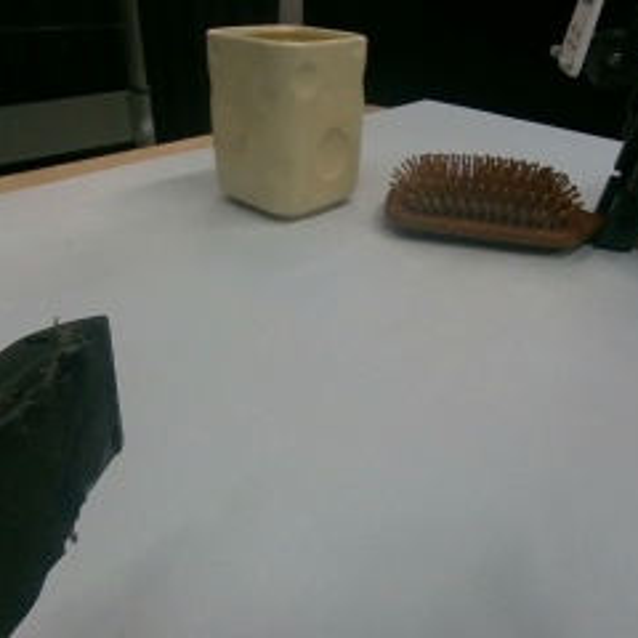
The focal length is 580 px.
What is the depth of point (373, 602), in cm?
16.1
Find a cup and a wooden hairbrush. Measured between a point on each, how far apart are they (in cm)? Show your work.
Cup: at (283, 67), depth ~ 33.2 cm
Wooden hairbrush: at (487, 198), depth ~ 35.9 cm
Gap across the image ~ 14.3 cm
Depth gap = 35.9 - 33.2 = 2.7 cm
Distance = sqrt(gap across the image**2 + depth gap**2) = sqrt(14.3**2 + 2.7**2) = 14.6 cm
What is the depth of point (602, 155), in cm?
56.2
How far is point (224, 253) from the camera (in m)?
0.343
